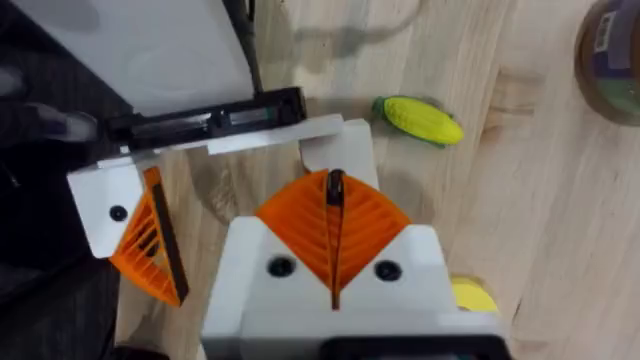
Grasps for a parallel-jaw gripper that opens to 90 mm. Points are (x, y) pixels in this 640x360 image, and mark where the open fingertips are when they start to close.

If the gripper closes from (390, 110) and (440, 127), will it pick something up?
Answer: No

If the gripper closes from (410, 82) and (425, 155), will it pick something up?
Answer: Yes

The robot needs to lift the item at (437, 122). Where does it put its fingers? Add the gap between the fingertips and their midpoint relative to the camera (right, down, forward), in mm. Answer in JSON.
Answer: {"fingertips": [[404, 143], [427, 94]], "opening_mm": 54, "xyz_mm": [92, -55, 369]}

